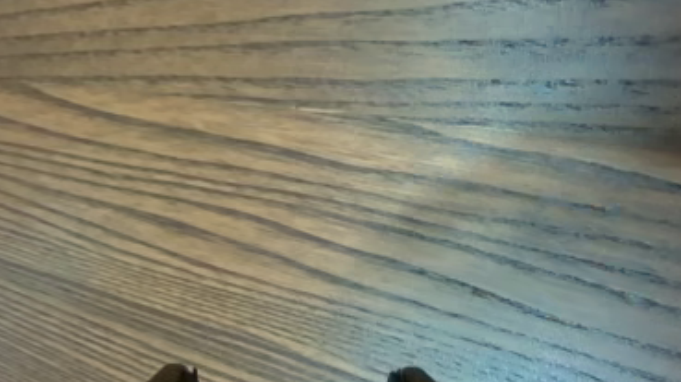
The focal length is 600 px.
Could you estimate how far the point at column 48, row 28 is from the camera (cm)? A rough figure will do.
19 cm
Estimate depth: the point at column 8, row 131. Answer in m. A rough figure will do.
0.21 m
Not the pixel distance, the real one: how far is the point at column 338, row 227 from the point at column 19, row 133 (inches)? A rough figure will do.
5 in
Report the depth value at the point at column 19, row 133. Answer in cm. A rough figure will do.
21 cm
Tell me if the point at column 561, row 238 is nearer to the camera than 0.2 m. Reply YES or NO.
YES
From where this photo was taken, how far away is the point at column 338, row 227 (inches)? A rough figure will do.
6 in
